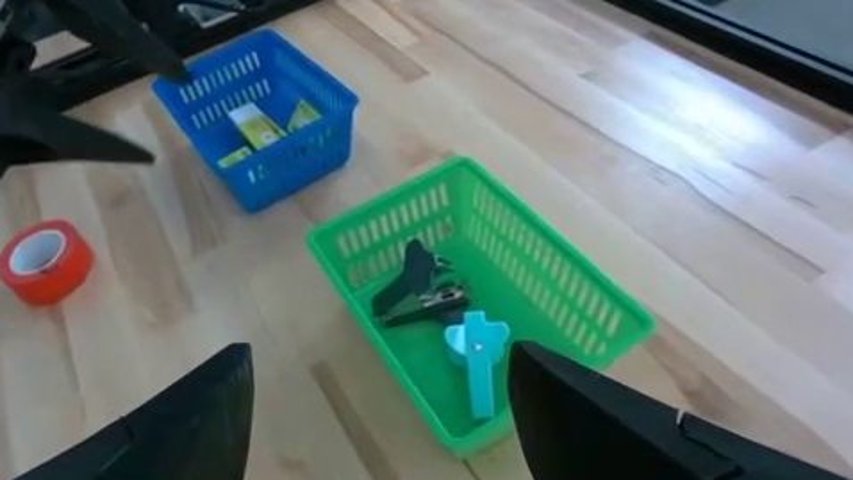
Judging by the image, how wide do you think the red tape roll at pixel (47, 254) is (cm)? 5.9 centimeters
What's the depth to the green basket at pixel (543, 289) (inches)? 12.8 inches
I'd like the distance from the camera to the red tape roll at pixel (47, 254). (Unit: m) 0.429 meters
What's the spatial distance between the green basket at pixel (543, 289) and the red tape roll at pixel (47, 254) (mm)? 347 millimeters
